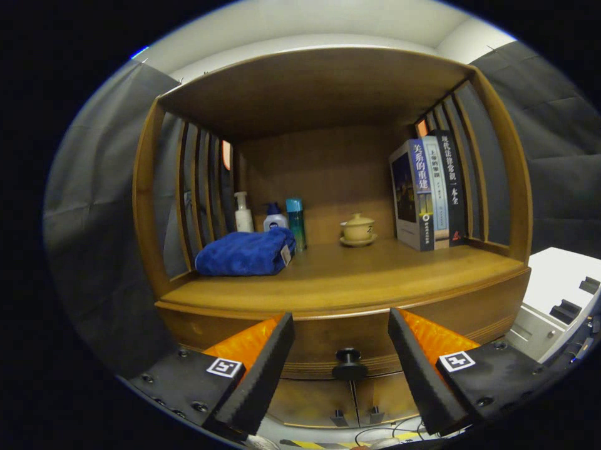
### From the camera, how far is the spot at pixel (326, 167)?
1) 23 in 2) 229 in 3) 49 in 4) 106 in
1

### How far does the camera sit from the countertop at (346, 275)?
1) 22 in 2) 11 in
2

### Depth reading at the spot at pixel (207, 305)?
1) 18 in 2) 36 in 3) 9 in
3

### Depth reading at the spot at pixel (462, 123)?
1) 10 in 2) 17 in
1

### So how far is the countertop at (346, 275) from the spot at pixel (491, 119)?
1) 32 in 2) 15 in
2

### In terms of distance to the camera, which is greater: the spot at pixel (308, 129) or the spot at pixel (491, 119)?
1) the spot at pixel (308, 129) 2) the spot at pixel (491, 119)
1

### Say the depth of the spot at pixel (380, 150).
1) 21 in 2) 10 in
1

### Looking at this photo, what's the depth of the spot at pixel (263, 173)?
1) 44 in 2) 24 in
2

